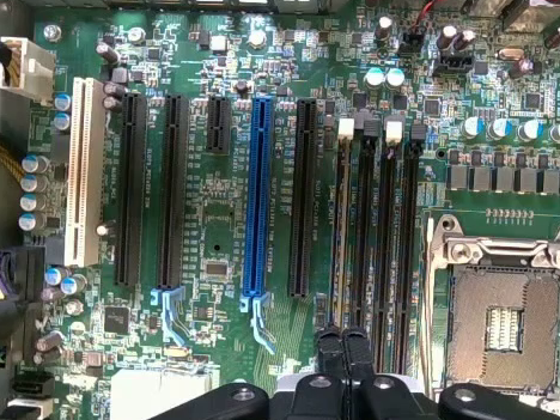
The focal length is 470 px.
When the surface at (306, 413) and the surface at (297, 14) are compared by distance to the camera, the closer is the surface at (306, 413).
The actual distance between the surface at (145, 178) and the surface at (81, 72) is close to six centimetres.
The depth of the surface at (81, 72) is twenty-three centimetres.
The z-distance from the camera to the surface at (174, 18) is twenty-three centimetres.
